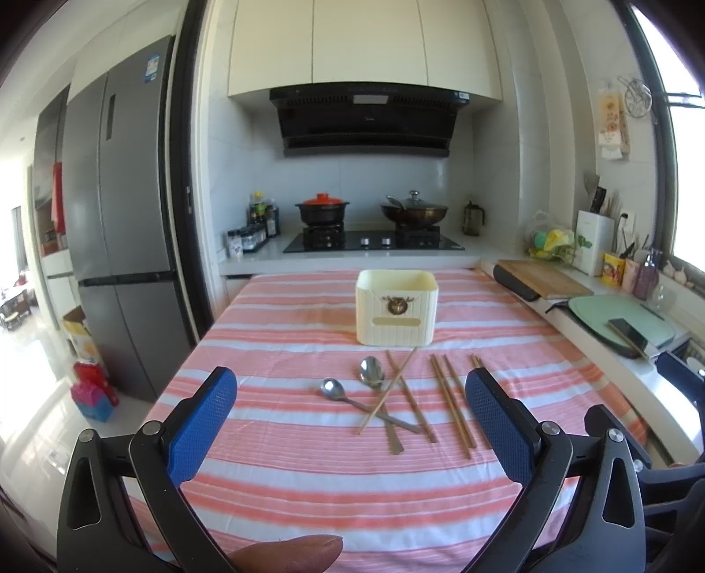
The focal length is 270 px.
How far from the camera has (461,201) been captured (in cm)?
144.4

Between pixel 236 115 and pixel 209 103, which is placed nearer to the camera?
pixel 209 103

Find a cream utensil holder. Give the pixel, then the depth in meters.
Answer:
(396, 307), 0.512 meters

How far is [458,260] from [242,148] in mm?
1133

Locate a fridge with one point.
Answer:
[119,221]

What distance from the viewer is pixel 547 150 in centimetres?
87.4

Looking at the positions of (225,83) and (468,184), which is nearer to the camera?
(225,83)

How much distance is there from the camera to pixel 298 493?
0.825 feet

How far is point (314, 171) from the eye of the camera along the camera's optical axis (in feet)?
4.546

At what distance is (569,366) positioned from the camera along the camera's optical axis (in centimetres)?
41.6

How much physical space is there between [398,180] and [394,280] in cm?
100.6

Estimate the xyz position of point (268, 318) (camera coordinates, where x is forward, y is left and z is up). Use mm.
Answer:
(666, 206, -67)

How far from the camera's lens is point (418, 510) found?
0.223 meters

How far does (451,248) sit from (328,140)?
2.655ft

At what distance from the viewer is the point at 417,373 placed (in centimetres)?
46.4

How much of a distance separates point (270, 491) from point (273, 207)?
1.370 meters

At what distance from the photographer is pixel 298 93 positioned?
0.911 meters

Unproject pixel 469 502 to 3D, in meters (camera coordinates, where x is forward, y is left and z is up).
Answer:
(0.221, -0.138, -0.243)
